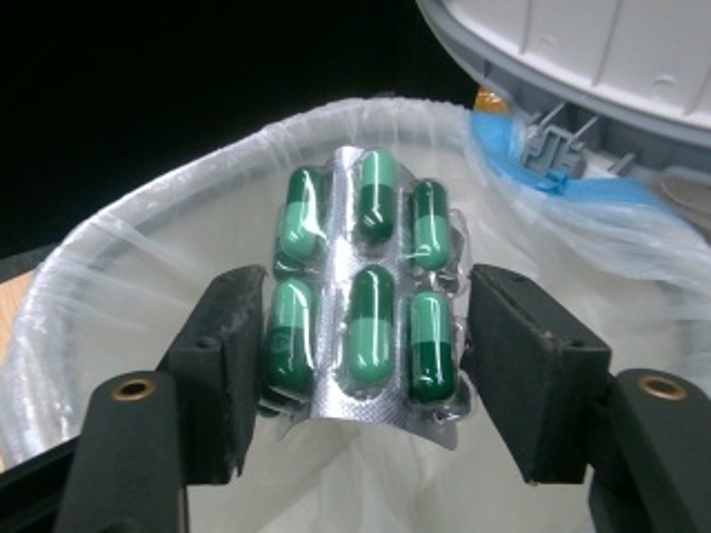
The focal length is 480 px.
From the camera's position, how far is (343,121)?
0.23m

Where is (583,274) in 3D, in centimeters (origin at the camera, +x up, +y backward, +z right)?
(-0.3, -19.3, 8.8)

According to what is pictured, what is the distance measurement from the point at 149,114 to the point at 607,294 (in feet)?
3.50

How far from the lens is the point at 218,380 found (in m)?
0.07

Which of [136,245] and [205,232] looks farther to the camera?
[205,232]

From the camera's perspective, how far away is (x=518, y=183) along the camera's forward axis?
0.20 m

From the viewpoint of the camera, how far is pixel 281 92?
3.575ft

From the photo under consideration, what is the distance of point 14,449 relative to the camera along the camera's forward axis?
4.67 inches

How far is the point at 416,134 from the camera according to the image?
23.2cm

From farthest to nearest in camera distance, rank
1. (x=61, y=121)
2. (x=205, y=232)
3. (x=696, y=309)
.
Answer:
1. (x=61, y=121)
2. (x=205, y=232)
3. (x=696, y=309)

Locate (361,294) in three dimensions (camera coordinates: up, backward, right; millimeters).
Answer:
(-5, -92, 1)

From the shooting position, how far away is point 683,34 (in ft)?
0.51

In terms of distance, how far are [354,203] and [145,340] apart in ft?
0.45

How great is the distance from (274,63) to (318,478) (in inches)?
36.52

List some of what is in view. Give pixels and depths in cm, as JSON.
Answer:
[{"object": "blister pack", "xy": [363, 296], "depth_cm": 9.2}]

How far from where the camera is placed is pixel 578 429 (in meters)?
0.07

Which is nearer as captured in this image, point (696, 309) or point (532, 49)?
point (696, 309)

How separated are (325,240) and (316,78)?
3.550 ft
